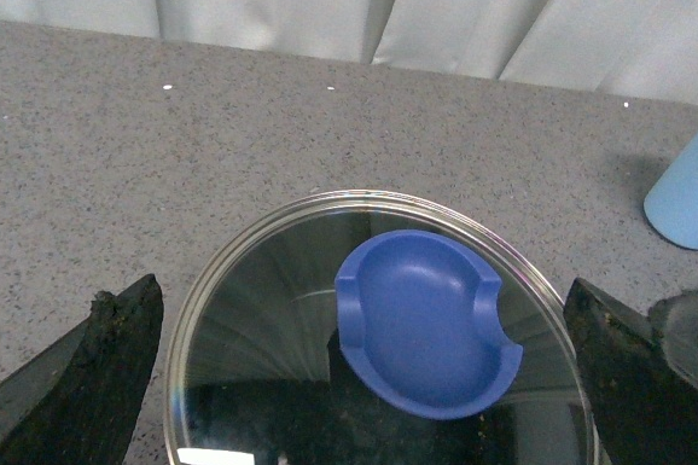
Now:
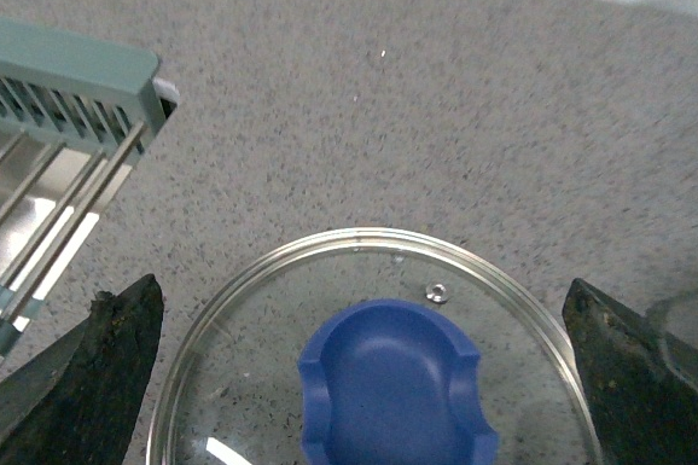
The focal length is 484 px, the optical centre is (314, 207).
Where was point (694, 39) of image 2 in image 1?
[293, 77]
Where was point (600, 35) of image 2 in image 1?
[223, 79]
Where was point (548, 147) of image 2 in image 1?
[159, 176]
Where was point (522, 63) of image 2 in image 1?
[154, 109]
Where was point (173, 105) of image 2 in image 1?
out of view
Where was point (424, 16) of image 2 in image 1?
[78, 75]
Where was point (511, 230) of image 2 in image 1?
[112, 247]
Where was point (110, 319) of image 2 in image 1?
on the gripper
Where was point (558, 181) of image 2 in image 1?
[160, 202]
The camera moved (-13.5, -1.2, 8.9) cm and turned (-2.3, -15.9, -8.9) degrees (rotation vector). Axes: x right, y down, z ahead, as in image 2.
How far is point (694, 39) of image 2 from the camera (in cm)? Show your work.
Same point in image 1: (293, 77)
Lens distortion: small
With the camera's turn undone = (293, 77) rotated by (2.3, 15.9, 8.9) degrees = (453, 60)
Parallax in x = 453 - 694 = -241 px
Pixels from centre = 453 - 314 = 139 px
Depth = (focal length · move right - pixels from centre · move ahead) / parallax = (484 · (-13.5) - 139 · 8.9) / (-241) = (-6534 - 1237.1) / (-241) = -7771.1 / (-241) = 32.2 cm
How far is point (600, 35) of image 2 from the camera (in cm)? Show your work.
Same point in image 1: (223, 79)
Lens distortion: small
With the camera's turn undone = (223, 79) rotated by (2.3, 15.9, 8.9) degrees = (380, 57)
Parallax in x = 380 - 600 = -220 px
Pixels from centre = 380 - 314 = 66 px
Depth = (focal length · move right - pixels from centre · move ahead) / parallax = (484 · (-13.5) - 66 · 8.9) / (-220) = (-6534 - 587.4) / (-220) = -7121.4 / (-220) = 32.4 cm
